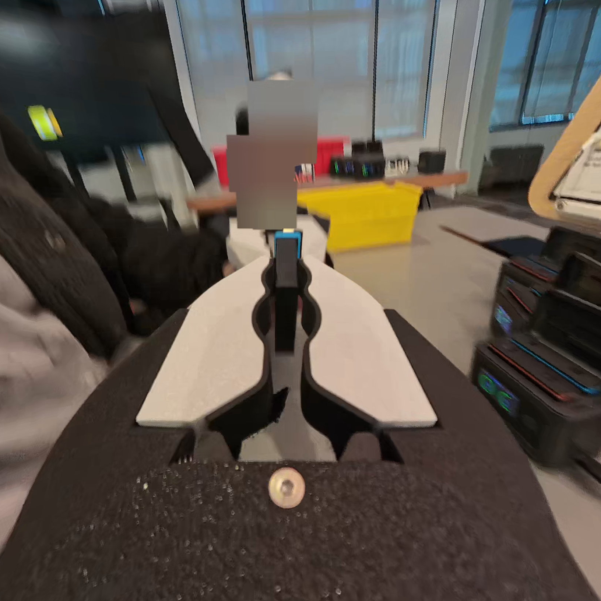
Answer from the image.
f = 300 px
The camera is separated from pixel <450, 110> by 3.72 m.
Depth-wise, of pixel <101, 425> and pixel <441, 201>, the nearer is pixel <101, 425>.
Of the two, pixel <113, 218> and pixel <114, 18>, the one nearest the camera is pixel <113, 218>.
